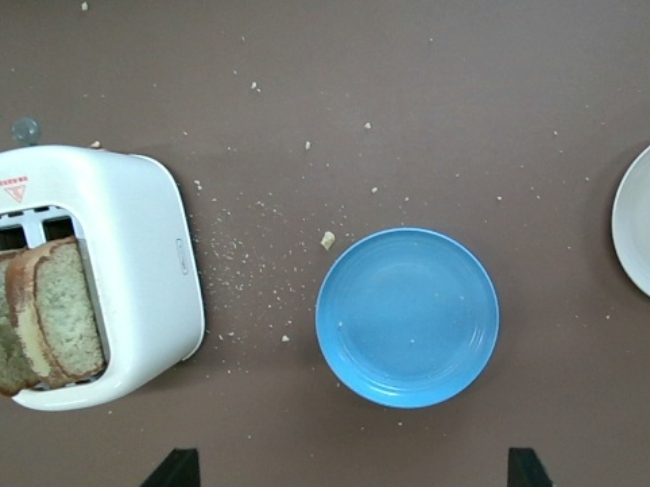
<question>I'd like to know the width of the blue plate.</question>
<answer>19.8 centimetres</answer>
<question>Which lies at the greater depth: the slice at x=47, y=286 or the blue plate?</question>
<answer>the blue plate</answer>
